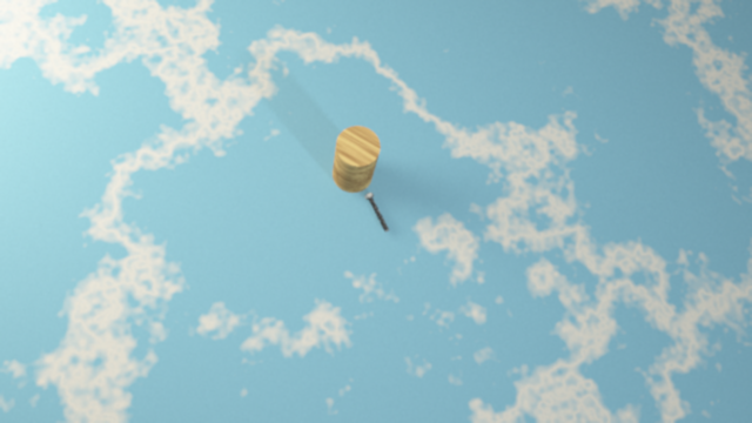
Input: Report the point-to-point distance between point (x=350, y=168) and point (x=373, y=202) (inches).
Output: 1.8
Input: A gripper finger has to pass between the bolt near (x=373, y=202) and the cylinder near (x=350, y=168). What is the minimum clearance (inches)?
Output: 0.2
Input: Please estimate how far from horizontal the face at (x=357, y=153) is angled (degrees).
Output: 0
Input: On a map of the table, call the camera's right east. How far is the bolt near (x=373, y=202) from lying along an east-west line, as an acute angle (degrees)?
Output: 63
